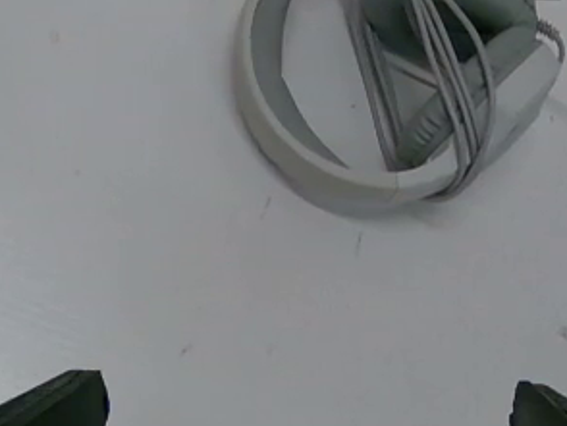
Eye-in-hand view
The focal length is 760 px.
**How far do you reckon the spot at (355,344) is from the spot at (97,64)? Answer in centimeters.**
22.4 centimetres.

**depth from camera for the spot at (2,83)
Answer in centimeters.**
43.6 centimetres.

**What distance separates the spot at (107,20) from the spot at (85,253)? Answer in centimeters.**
14.5 centimetres.

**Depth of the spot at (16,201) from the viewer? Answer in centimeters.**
41.5 centimetres.

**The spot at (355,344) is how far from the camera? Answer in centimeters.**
45.9 centimetres.

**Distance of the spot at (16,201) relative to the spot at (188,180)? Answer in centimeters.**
9.6 centimetres.

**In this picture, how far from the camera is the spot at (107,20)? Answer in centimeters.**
47.2 centimetres.

